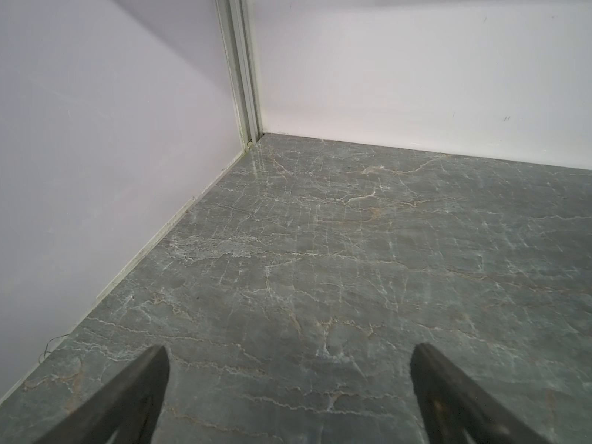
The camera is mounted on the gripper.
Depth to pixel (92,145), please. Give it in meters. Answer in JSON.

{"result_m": 0.245}

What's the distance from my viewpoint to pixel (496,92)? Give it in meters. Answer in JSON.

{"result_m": 0.350}

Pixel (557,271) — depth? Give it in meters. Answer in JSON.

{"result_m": 0.231}

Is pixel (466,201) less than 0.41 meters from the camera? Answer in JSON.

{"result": true}

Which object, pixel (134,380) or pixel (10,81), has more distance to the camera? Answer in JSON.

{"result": "pixel (10,81)"}

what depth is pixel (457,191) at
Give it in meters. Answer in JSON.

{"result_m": 0.314}

